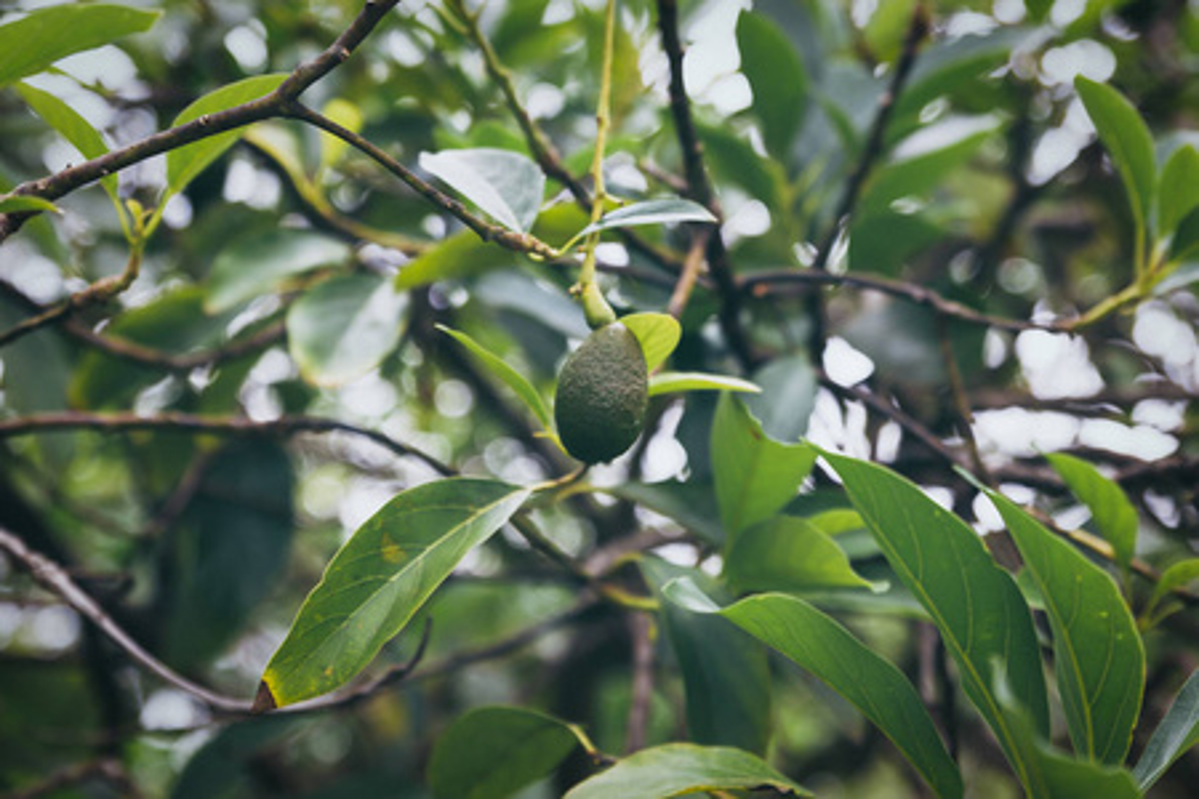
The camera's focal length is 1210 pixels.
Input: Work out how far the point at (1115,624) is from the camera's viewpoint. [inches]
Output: 24.3
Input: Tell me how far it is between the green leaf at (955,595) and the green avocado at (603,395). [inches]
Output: 8.4
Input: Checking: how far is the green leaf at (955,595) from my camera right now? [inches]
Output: 24.5
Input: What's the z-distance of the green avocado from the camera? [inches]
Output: 22.8
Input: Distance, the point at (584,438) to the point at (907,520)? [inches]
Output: 6.8
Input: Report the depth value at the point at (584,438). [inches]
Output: 23.2
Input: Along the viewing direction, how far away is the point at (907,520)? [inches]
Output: 24.3
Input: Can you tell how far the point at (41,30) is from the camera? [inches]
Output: 25.3
